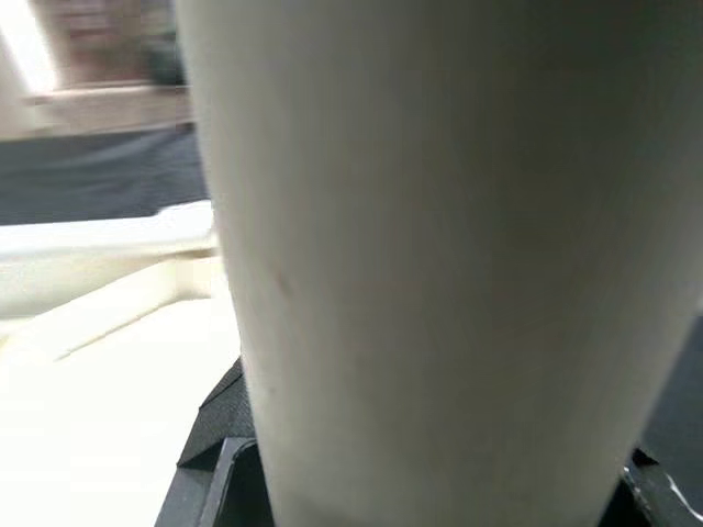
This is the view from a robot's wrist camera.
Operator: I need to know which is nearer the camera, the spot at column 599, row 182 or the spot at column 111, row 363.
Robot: spot at column 599, row 182
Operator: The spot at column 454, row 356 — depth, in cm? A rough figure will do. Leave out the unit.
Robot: 5
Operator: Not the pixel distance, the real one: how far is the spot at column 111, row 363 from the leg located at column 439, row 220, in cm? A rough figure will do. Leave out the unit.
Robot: 26
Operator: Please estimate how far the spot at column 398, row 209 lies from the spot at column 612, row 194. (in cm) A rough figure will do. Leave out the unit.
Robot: 2
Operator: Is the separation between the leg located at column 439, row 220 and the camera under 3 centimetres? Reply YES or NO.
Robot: NO
